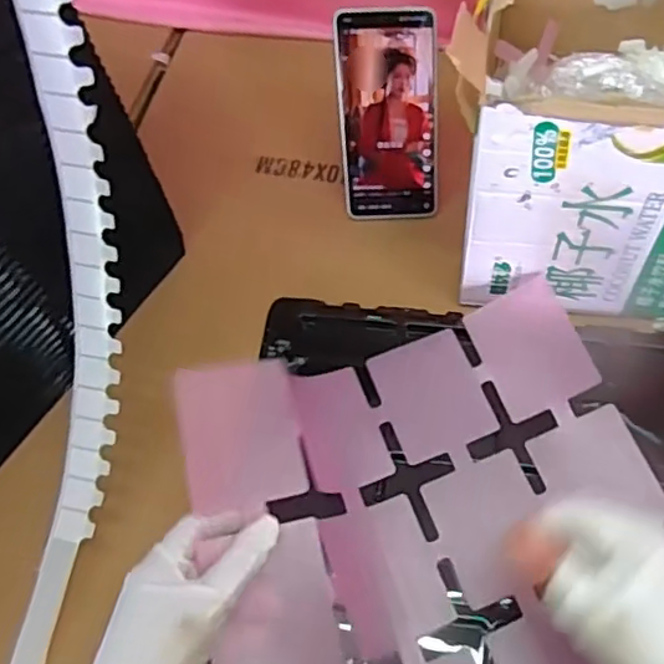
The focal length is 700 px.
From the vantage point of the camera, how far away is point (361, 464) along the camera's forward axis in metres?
0.49

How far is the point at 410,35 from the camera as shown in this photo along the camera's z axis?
0.53 m

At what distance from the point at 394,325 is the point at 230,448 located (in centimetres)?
17.0

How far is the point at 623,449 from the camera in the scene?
0.47 meters

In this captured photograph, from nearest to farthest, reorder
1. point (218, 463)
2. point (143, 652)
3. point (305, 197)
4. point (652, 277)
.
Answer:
point (143, 652) < point (218, 463) < point (652, 277) < point (305, 197)

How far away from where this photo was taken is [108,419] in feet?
1.54

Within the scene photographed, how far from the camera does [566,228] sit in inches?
17.88

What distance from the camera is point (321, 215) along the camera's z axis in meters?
0.61

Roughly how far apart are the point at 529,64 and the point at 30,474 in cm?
45.0

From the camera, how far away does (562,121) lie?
376 mm

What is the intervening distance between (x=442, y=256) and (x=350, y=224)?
88 mm

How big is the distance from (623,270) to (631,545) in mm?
230

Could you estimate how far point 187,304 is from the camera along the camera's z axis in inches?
22.10

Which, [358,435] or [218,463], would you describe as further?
[358,435]

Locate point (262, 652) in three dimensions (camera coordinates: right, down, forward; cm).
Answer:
(-3.8, 18.5, 41.3)

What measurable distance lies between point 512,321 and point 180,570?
0.925ft

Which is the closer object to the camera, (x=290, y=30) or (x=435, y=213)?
(x=435, y=213)

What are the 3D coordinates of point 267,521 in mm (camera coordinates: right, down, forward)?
(-35, 110, 417)

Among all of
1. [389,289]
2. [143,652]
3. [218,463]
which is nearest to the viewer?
[143,652]

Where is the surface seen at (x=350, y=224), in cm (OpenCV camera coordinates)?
(1.8, -9.3, 60.5)

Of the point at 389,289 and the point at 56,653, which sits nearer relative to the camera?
the point at 56,653

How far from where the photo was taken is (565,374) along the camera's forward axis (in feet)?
1.61

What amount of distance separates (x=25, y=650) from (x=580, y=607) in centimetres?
34.0
